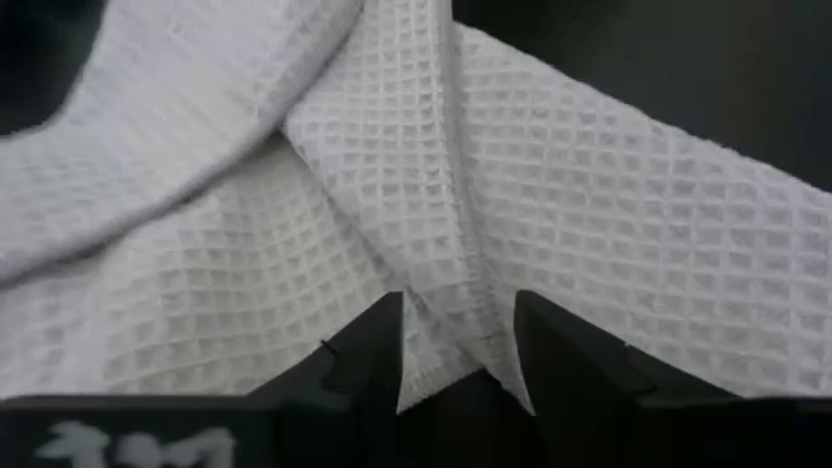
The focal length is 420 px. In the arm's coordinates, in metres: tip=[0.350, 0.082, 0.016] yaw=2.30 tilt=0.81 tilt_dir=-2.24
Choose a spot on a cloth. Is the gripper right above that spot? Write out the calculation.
Cloth: at (307, 155)
Spot straight below the gripper: (457, 306)
Error right in the image ≈ -0.053 m
Error up in the image ≈ 0.059 m
Image right, in the arm's axes = (cos(yaw), sin(yaw)) = (cos(2.30), sin(2.30)) = (-0.666, 0.746)
Image up, in the arm's axes = (-sin(yaw), cos(yaw)) = (-0.746, -0.666)
Move = error right × image right + error up × image up = -0.053 × (-0.666, 0.746) + 0.059 × (-0.746, -0.666) = (-0.009, -0.079) m
Goal = tip + move = (0.350, 0.082) + (-0.009, -0.079) = (0.341, 0.003) m
Distance to move = √((-0.009)² + (-0.079)²) = 0.080 m
Lined up (within 0.02 m)? 0.080 ≥ 0.02, so no
